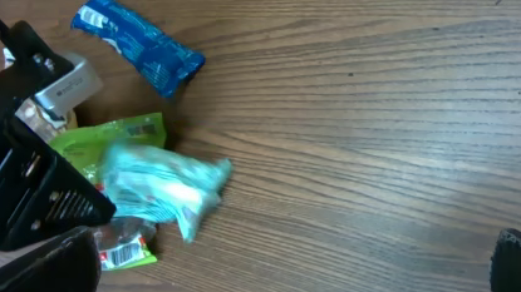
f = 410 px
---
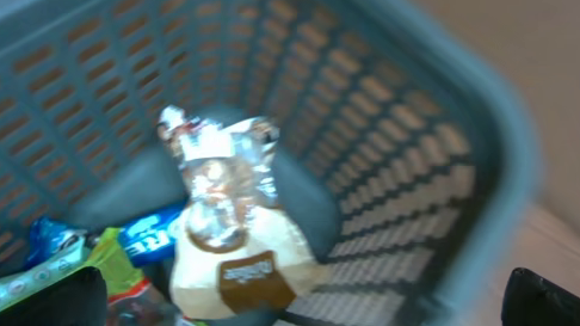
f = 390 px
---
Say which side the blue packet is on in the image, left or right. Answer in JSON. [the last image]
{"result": "left"}
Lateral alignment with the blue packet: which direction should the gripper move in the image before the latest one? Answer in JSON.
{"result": "left"}
